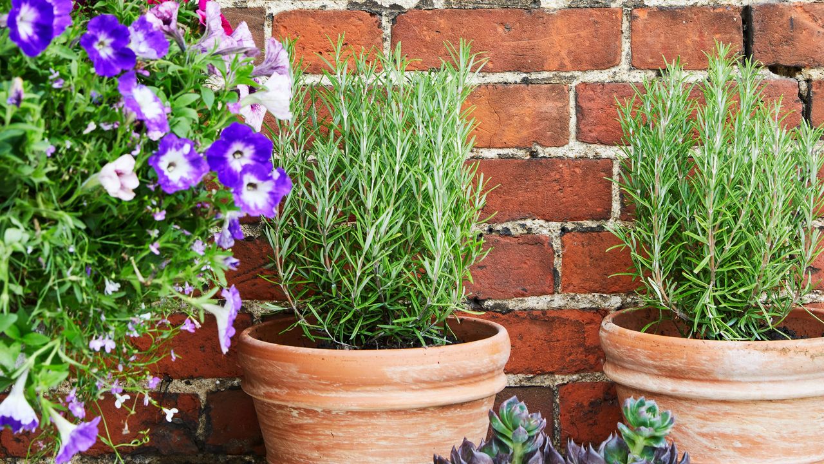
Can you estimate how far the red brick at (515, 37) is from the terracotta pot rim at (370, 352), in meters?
0.386 m.
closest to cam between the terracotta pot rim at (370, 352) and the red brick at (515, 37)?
The terracotta pot rim.
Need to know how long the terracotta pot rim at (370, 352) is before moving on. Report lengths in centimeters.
21.9 cm.
